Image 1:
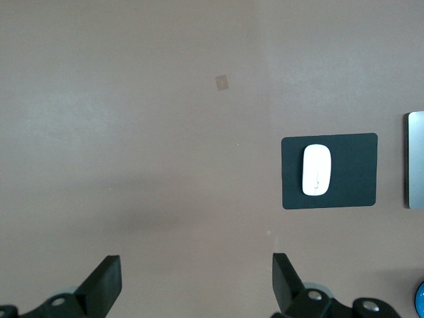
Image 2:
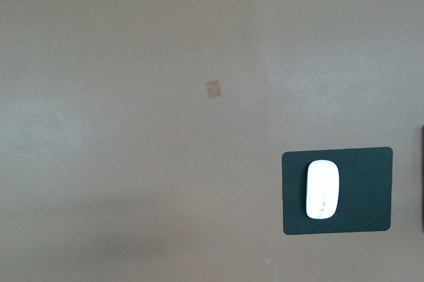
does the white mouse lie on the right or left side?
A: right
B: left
A
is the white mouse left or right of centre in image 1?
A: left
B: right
B
